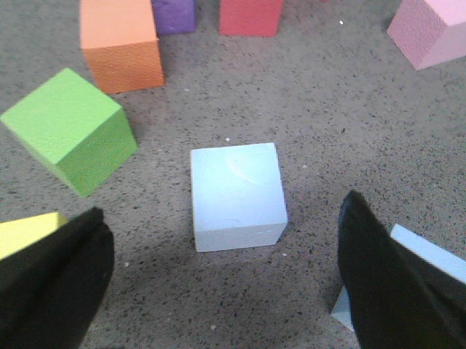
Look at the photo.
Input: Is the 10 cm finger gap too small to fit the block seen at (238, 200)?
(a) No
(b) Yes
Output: (a) No
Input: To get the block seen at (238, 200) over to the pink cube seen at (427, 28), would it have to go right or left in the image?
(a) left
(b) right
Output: (b) right
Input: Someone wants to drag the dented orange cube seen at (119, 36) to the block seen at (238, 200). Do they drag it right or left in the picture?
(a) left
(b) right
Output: (b) right
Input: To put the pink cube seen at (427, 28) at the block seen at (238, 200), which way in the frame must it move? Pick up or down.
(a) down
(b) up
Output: (a) down
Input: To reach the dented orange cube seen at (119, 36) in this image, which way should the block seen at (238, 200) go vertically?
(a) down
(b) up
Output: (b) up
